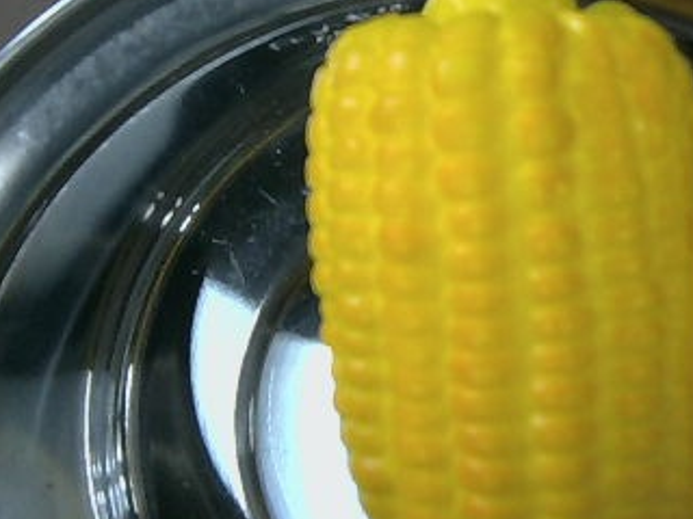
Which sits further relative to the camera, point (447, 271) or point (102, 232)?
point (102, 232)

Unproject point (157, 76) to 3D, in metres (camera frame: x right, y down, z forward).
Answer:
(-0.035, -0.034, 0.187)

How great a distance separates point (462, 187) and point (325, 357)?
6.68 inches

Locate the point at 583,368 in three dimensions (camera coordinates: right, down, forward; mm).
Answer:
(26, 12, 111)

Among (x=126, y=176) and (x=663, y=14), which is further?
(x=126, y=176)

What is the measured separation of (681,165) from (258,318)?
171mm

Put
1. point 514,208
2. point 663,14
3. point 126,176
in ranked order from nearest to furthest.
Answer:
point 514,208 → point 663,14 → point 126,176

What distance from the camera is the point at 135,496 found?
262 mm

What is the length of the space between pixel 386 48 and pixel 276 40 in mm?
81

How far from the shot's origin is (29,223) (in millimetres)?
195

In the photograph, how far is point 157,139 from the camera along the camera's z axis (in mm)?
207

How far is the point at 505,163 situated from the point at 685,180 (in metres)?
0.022

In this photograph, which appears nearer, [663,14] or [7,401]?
[663,14]

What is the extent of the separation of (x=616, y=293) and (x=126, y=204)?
13.3 cm

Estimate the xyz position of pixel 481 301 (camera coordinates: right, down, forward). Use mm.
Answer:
(15, 5, 111)

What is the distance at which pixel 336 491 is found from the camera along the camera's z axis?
0.278 metres

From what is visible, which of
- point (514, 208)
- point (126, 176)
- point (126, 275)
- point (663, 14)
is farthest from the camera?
point (126, 275)

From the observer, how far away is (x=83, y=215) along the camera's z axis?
20.8 centimetres

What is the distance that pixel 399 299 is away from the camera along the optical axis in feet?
0.376

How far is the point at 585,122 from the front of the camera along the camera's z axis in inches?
4.37

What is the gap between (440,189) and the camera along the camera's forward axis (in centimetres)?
11.1

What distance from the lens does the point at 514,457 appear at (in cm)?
11.3

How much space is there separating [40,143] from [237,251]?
3.21 inches
